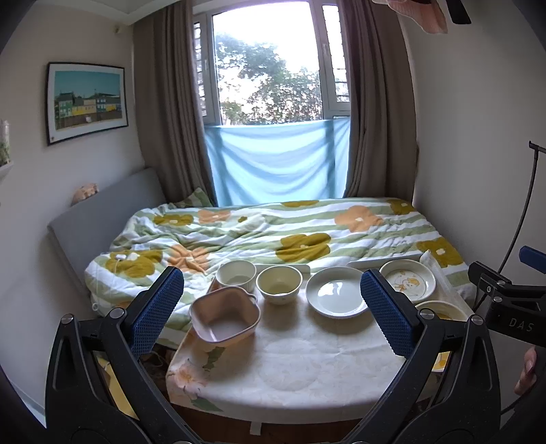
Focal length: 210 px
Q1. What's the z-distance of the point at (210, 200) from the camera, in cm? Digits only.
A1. 173.5

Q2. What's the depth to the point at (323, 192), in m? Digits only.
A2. 1.633

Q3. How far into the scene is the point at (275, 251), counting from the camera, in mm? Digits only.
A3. 1090

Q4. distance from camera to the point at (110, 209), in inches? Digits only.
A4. 42.3

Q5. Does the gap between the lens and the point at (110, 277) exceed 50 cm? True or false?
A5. true

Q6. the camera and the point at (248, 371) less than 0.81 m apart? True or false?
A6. true

